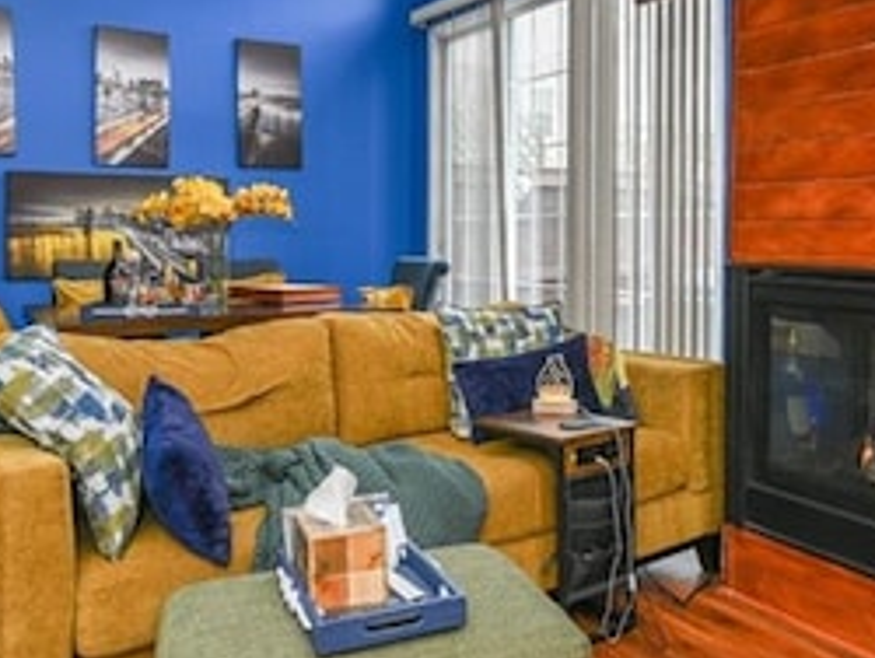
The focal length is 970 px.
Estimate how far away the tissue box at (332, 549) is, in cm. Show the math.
Endpoints: (356, 497), (355, 611)
True size: about 19.6 cm
Apparent size = sqrt((356 - 355)^2 + (611 - 497)^2) = 114 px
Distance from the camera = focal length * true size / apparent size = 970 * 19.6 / 114 = 166.8 cm
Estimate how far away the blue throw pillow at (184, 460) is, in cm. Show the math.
Endpoints: (150, 379), (226, 564)
True size: about 42.2 cm
Apparent size = sqrt((226 - 150)^2 + (564 - 379)^2) = 200 px
Distance from the camera = focal length * true size / apparent size = 970 * 42.2 / 200 = 204.7 cm
